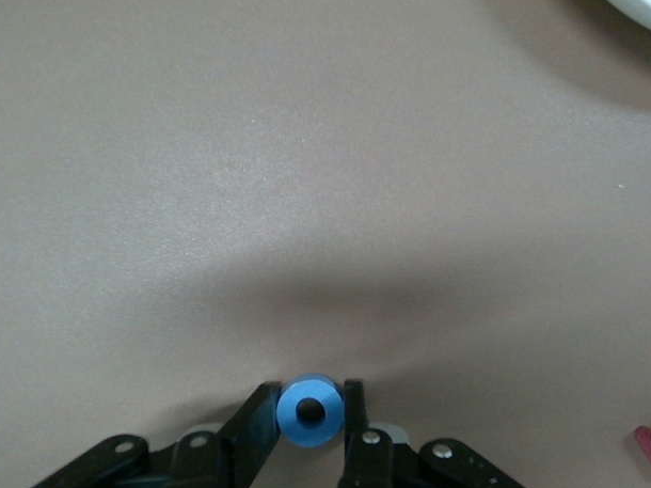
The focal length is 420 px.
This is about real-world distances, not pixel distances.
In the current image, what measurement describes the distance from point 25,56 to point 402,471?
0.19 metres

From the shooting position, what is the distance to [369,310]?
0.16 m

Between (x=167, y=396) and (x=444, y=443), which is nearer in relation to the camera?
(x=444, y=443)

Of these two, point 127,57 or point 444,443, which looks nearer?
point 444,443

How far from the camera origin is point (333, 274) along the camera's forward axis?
0.528 feet

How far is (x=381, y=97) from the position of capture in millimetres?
164

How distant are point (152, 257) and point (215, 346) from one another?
41mm

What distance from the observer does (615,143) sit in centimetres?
17.2

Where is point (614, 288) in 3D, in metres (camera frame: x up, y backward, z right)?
(-0.019, -0.170, 0.121)

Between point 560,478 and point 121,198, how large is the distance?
0.21m

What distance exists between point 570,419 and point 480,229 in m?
0.09

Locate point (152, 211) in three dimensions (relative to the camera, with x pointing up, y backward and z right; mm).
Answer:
(12, -156, -65)

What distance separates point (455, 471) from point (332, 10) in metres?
0.16

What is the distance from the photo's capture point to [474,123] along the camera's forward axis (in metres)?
0.17

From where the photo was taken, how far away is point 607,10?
0.567 feet

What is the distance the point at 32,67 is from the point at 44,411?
0.13 metres

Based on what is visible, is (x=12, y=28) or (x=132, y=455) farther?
(x=12, y=28)

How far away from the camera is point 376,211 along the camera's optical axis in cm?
16.3

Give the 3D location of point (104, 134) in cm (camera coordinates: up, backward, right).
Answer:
(4.1, -15.6, -8.3)

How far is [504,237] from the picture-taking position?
16.7cm

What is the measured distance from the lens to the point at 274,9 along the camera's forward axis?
6.38 inches
